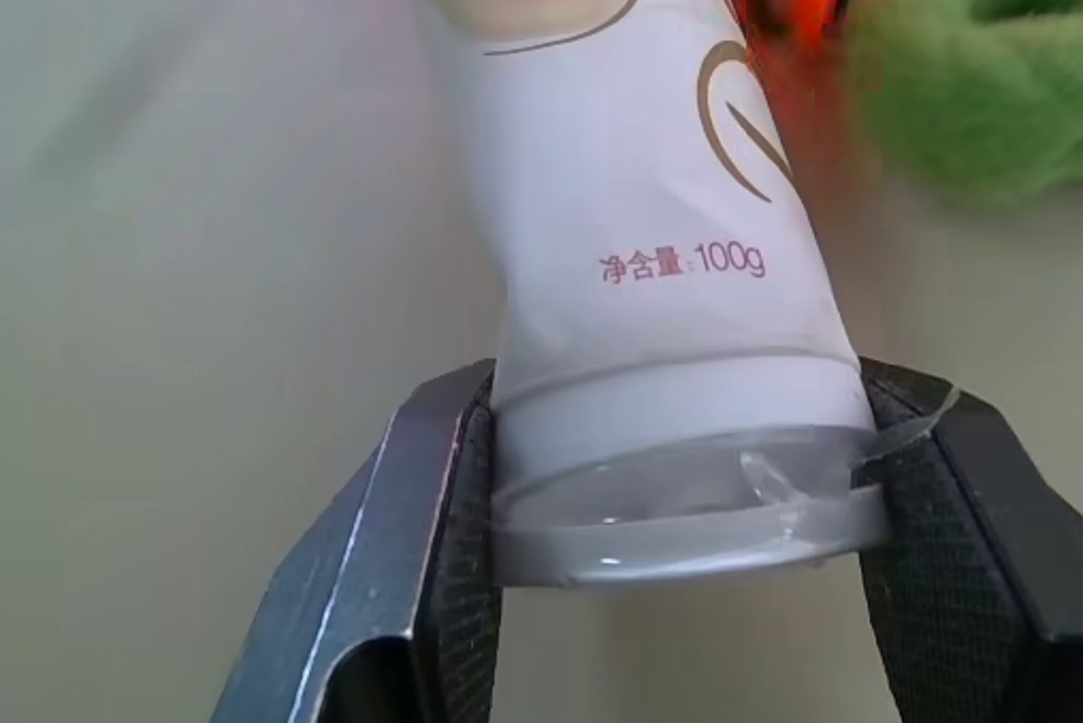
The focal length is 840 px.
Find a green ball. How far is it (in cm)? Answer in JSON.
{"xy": [1039, 43], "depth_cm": 11.7}
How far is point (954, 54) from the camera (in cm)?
12.1
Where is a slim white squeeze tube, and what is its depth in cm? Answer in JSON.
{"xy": [683, 410], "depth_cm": 7.4}
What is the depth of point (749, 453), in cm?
7.3
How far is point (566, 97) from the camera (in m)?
0.090
